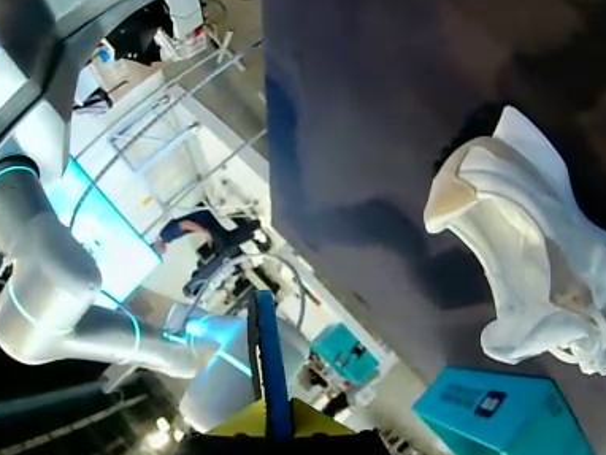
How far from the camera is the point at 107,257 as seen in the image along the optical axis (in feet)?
5.60

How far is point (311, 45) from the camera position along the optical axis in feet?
1.18

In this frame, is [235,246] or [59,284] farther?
[235,246]

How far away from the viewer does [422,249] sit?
1.609 feet

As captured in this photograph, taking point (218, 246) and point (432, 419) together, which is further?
point (218, 246)

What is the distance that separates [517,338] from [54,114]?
2.179ft

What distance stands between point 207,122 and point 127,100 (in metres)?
0.83

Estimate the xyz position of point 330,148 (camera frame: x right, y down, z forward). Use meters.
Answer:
(0.043, -0.121, 0.501)

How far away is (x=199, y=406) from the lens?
1.058ft

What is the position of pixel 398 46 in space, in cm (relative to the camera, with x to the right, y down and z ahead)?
(9.1, -17.1, 27.4)

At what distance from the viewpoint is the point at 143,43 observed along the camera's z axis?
1831mm

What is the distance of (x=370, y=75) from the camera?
0.33 m

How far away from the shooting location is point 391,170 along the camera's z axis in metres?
0.43

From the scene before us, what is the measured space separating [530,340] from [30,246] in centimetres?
52.3

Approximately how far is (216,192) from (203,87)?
1.68m

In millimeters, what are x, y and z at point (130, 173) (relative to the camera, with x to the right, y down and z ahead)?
(-1705, -587, 3031)

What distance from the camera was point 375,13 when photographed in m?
0.26

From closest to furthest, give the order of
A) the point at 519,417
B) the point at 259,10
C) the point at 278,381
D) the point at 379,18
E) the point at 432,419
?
the point at 278,381 → the point at 379,18 → the point at 519,417 → the point at 432,419 → the point at 259,10

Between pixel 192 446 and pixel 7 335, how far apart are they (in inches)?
16.95

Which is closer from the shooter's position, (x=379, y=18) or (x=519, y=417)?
(x=379, y=18)

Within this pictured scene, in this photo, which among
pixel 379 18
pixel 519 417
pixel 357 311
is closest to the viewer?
pixel 379 18

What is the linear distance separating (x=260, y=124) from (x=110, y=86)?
140.9cm

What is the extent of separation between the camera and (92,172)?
278.8 cm
